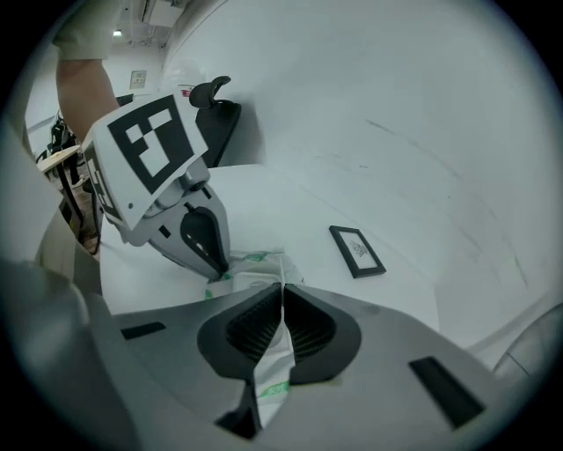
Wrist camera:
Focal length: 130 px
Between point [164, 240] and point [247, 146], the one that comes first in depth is point [164, 240].
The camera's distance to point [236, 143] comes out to 26.6 in.
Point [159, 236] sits 3.7 in from the camera.
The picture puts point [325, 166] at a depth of 17.1 in.
